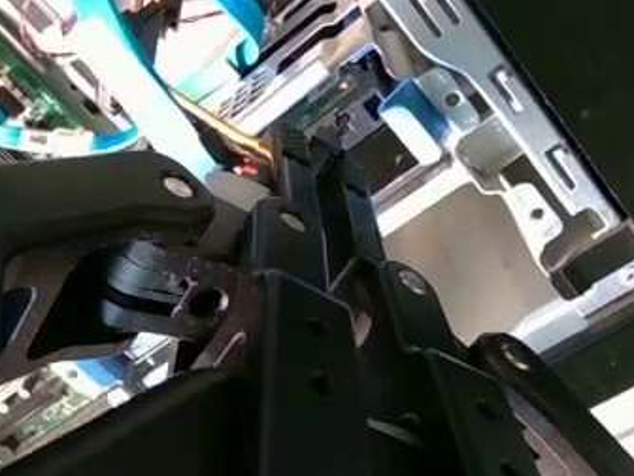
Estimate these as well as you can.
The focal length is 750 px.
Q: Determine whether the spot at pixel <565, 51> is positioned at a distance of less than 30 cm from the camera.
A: yep
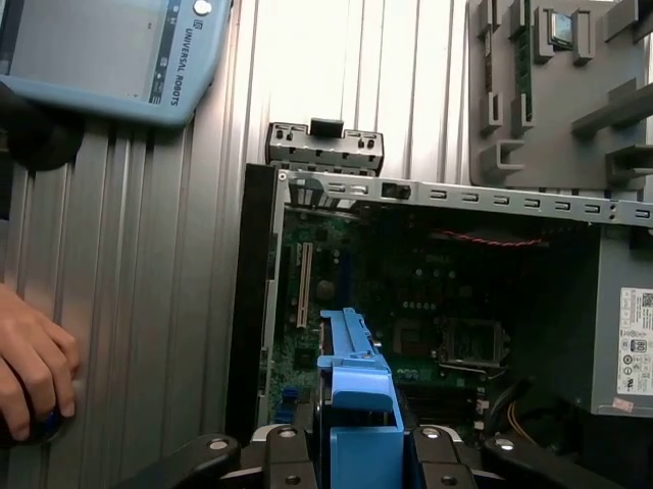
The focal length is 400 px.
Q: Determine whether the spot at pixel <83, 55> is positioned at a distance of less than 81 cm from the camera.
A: yep
